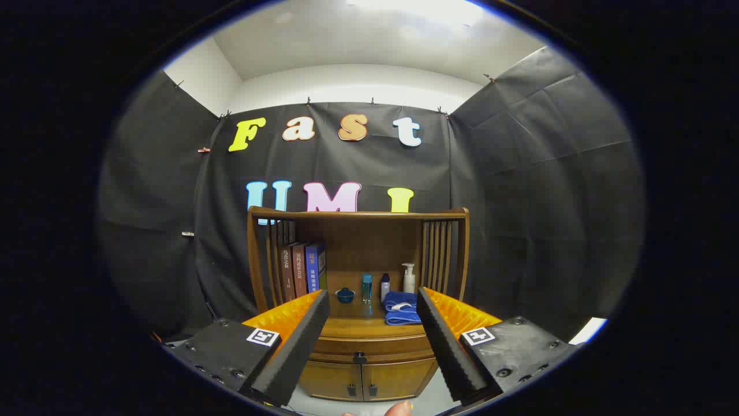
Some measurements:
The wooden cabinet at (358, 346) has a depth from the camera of 15 inches.
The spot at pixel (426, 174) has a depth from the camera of 45 inches.
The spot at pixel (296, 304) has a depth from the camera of 4 inches.
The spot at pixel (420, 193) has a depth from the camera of 45 inches.
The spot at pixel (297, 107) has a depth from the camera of 45 inches.
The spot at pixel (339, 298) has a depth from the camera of 25 inches.
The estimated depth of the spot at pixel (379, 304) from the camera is 25 inches.
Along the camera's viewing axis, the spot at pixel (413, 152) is 46 inches out.
